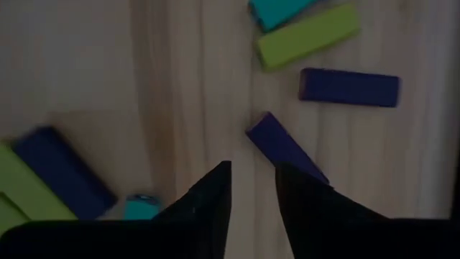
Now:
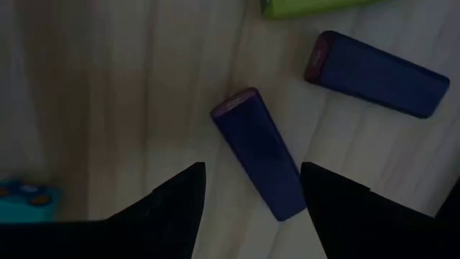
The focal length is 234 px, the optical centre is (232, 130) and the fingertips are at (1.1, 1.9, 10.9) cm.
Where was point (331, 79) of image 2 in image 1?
[315, 95]
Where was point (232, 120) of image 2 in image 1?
[258, 131]
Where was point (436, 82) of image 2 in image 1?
[389, 81]
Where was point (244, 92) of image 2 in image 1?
[262, 113]
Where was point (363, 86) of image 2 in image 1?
[338, 95]
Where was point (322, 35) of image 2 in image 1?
[302, 72]
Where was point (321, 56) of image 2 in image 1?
[304, 83]
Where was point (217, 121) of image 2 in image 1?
[249, 133]
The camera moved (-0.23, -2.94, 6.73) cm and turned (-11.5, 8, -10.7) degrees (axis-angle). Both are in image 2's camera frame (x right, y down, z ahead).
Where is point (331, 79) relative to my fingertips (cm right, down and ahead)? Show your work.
Same point in image 1: (315, 95)
Lens distortion: small
Without the rotation = (315, 95) rotated by (11.5, -8, 10.7) degrees = (292, 61)
Shift in x = 292 - 331 = -39 px
Pixels from centre = 292 - 232 = 60 px
Depth = (focal length * move right - pixels from centre * move ahead) / shift = (234 * (-0.23) - 60 * 6.73) / (-39) = (-53.82 - 403.8) / (-39) = -457.62 / (-39) = 11.7 cm
Right of the camera = (x - centre x) * depth / focal length = (331 - 232) * 11.7 / 234 = 5.0 cm
Down from the camera = (y - centre y) * depth / focal length = (79 - 130) * 11.7 / 234 = -2.5 cm
From the fingertips = (right, down, depth) - fingertips = (5.0, -2.5, 11.7) - (1.1, 1.9, 10.9) = (3.9, -4.4, 0.8) cm
Between the fingers? no
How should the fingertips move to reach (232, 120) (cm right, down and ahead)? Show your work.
Same point in image 1: (258, 131)
Lens distortion: small
Without the rotation = (258, 131) rotated by (11.5, -8, 10.7) degrees = (229, 86)
Shift in y = 86 - 120 = -34 px
Pixels from centre = 86 - 130 = -44 px
Depth = (focal length * move down - pixels from centre * move ahead) / shift = (234 * (-2.94) - (-44) * 6.73) / (-34) = (-687.96 - (-296.12)) / (-34) = -391.84 / (-34) = 11.5 cm
Right of the camera = (x - centre x) * depth / focal length = (232 - 232) * 11.5 / 234 = 0.0 cm
Down from the camera = (y - centre y) * depth / focal length = (120 - 130) * 11.5 / 234 = -0.5 cm
From the fingertips = (right, down, depth) - fingertips = (0.0, -0.5, 11.5) - (1.1, 1.9, 10.9) = (-1.1, -2.4, 0.6) cm
Between the fingers? no
